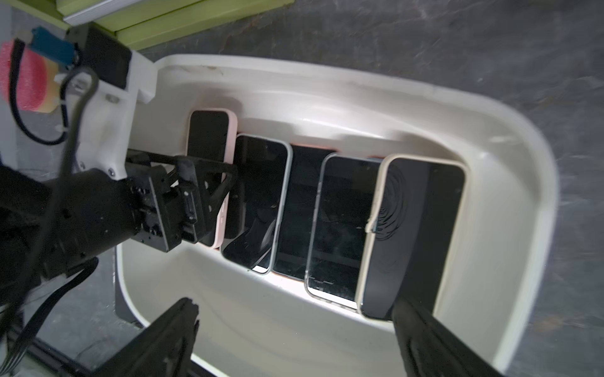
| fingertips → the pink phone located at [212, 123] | 8.5 in. |
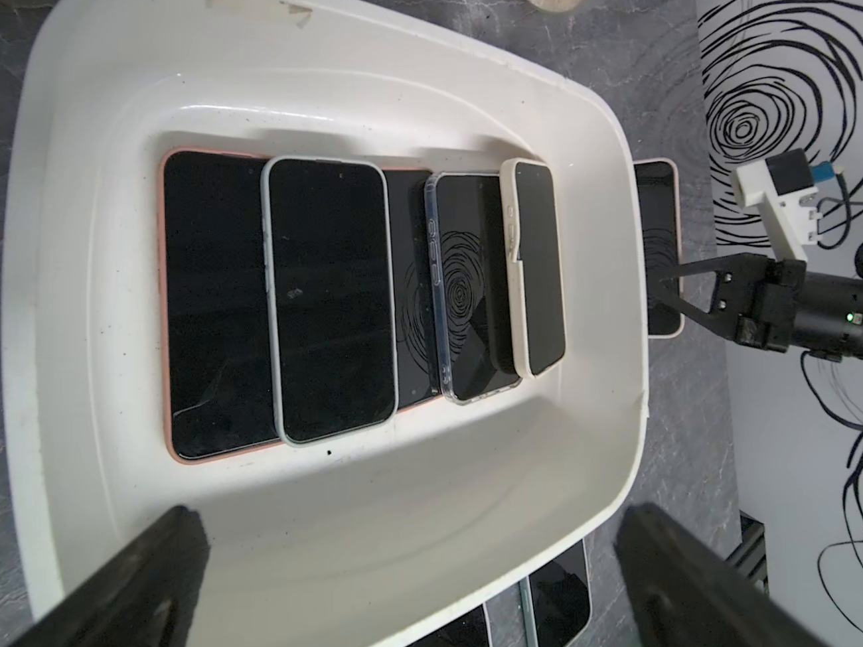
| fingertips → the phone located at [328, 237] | 6.9 in. |
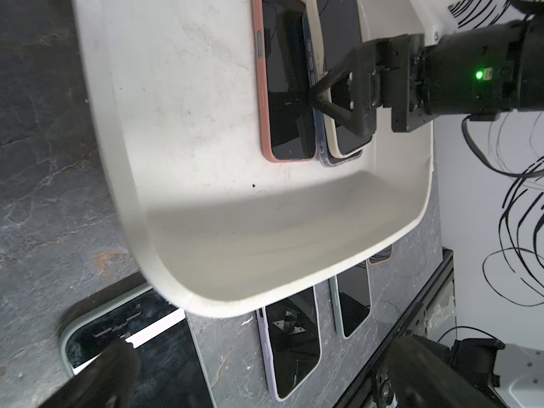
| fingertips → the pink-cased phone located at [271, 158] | 7.0 in. |
